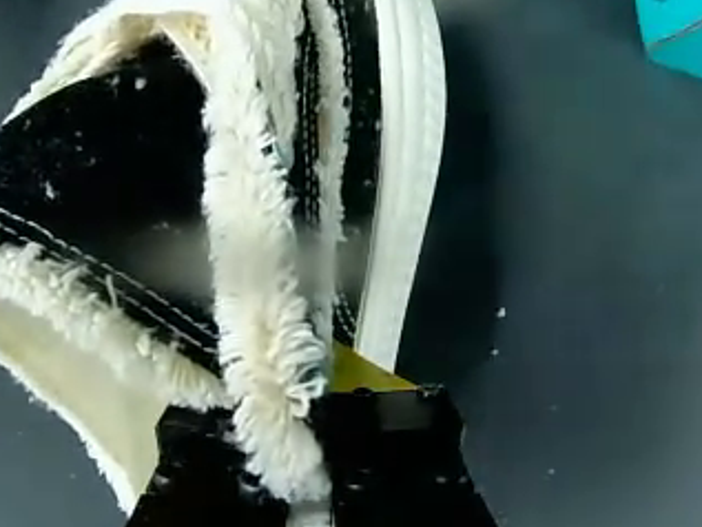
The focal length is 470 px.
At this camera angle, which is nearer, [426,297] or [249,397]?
[249,397]

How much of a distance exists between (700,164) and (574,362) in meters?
0.124

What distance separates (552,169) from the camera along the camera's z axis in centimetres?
18.9

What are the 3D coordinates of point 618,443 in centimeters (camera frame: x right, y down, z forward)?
(14.0, 10.1, 20.5)

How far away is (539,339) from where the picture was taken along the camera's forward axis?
196 mm

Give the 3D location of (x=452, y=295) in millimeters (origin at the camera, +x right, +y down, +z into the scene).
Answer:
(42, 14, 192)

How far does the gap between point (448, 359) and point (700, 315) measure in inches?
5.82

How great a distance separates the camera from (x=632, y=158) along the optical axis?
0.627 feet

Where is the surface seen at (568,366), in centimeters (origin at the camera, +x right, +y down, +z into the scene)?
(10.0, 5.1, 19.8)

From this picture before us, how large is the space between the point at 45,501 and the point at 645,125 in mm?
368

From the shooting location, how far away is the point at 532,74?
185mm

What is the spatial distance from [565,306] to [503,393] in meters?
0.047

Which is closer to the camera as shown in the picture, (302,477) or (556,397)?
(302,477)

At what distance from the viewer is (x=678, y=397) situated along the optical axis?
0.672ft

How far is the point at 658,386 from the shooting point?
0.666ft

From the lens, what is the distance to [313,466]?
8.1 cm

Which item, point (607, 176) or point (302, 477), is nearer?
point (302, 477)

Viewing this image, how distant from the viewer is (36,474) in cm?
19.2

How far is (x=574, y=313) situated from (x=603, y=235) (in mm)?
37

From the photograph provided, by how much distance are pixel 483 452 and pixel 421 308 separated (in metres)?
0.078

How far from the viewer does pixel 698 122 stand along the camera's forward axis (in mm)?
192
